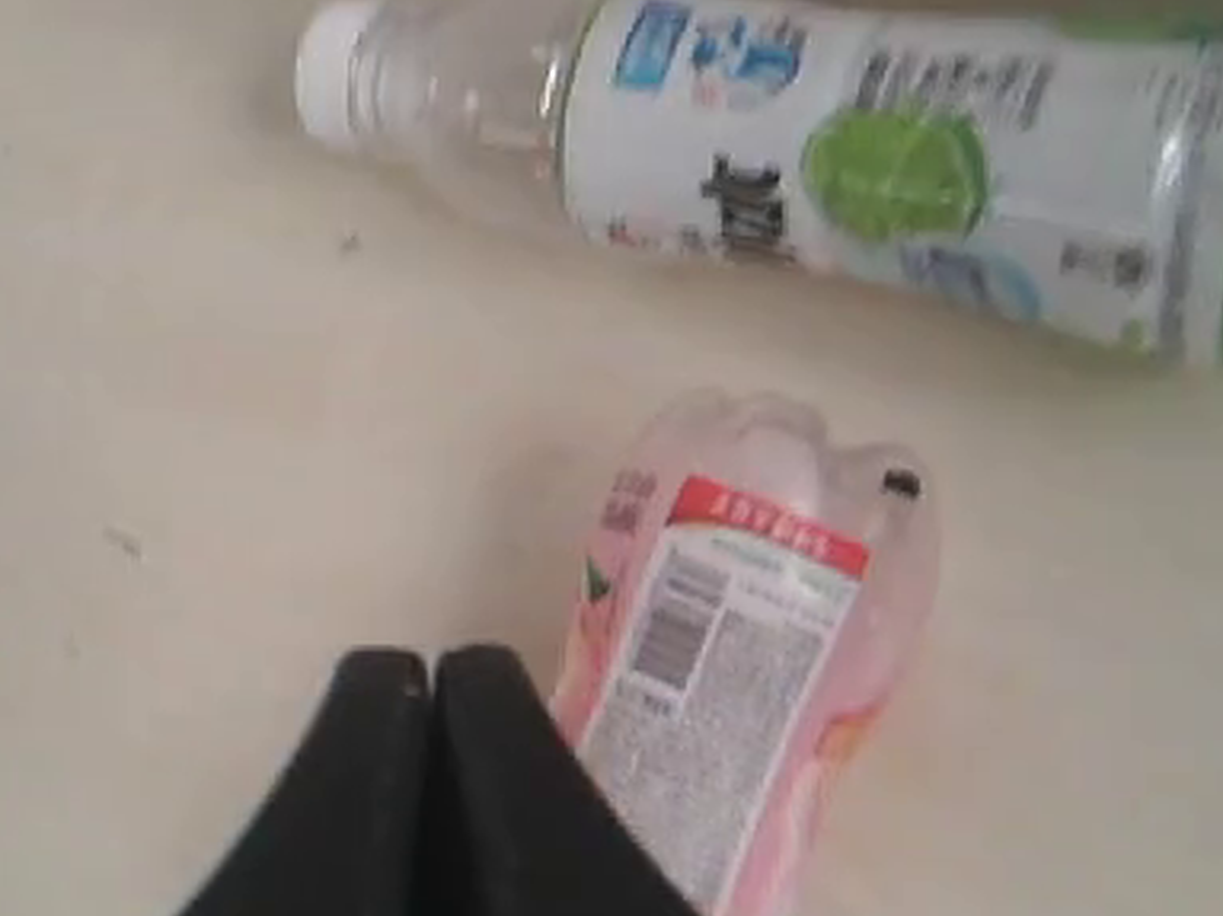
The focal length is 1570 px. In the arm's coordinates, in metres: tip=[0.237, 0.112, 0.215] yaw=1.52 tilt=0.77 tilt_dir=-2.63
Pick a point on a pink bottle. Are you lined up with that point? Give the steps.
Pink bottle: pixel (748, 659)
Where the gripper would land if lowered straight down: (934, 783)
Error right in the picture ≈ -0.022 m
Error up in the picture ≈ 0.021 m
Picture right, in the arm's axes = (cos(yaw), sin(yaw)) = (cos(1.52), sin(1.52)) = (0.051, 0.999)
Picture up, in the arm's axes = (-sin(yaw), cos(yaw)) = (-0.999, 0.051)
Move = error right × picture right + error up × picture up = -0.022 × (0.051, 0.999) + 0.021 × (-0.999, 0.051) = (-0.022, -0.021) m
Target = tip + move = (0.237, 0.112) + (-0.022, -0.021) = (0.215, 0.091) m
Length of the move = √((-0.022)² + (-0.021)²) = 0.030 m
Lined up (within 0.02 m)? 0.030 ≥ 0.02, so no
